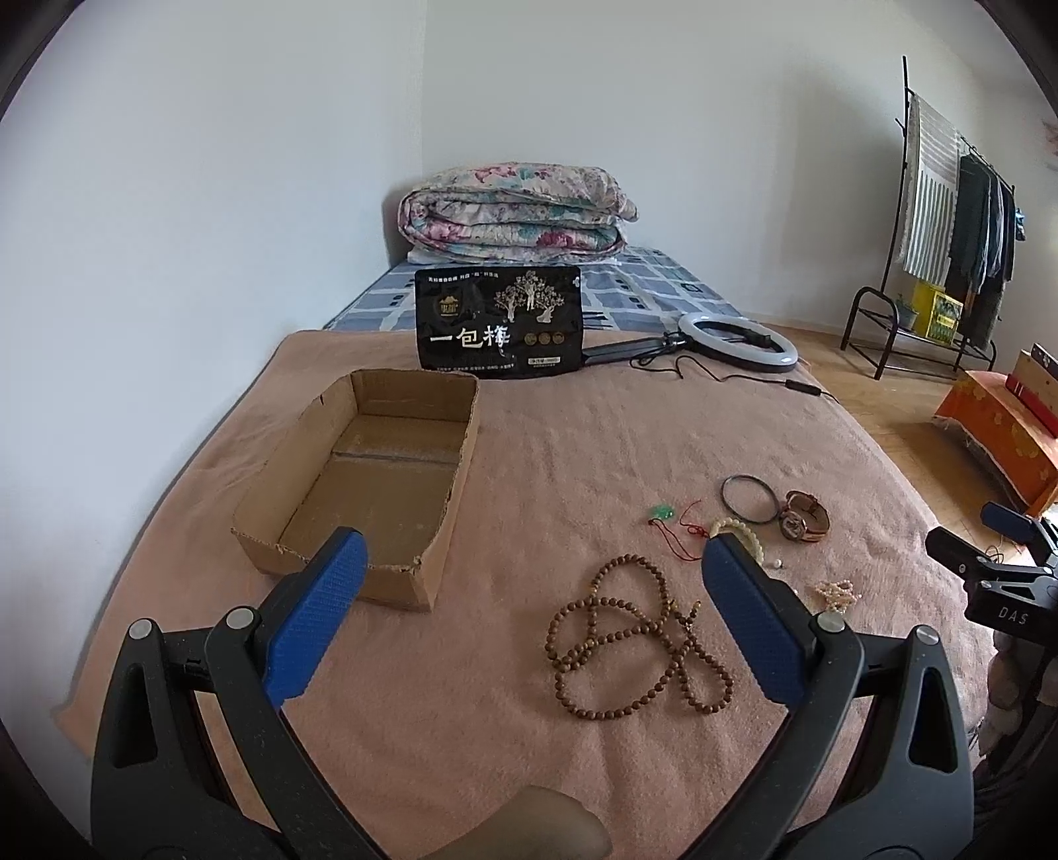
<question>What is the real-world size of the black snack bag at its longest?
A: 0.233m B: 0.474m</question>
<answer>A: 0.233m</answer>
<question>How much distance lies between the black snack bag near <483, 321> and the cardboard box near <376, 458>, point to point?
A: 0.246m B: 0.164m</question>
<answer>A: 0.246m</answer>
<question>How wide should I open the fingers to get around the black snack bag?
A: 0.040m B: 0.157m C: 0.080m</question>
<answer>B: 0.157m</answer>
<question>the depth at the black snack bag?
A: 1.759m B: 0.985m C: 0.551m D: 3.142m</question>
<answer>C: 0.551m</answer>
